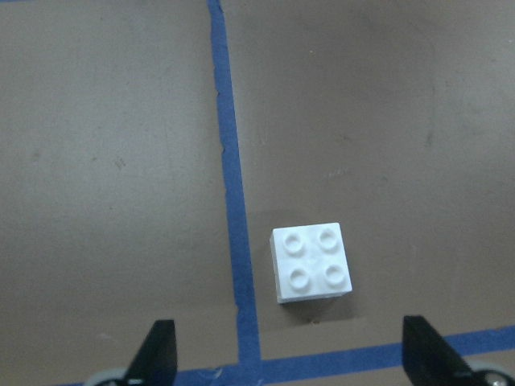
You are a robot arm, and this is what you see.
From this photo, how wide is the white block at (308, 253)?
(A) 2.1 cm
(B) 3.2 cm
B
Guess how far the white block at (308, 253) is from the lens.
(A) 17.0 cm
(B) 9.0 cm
A
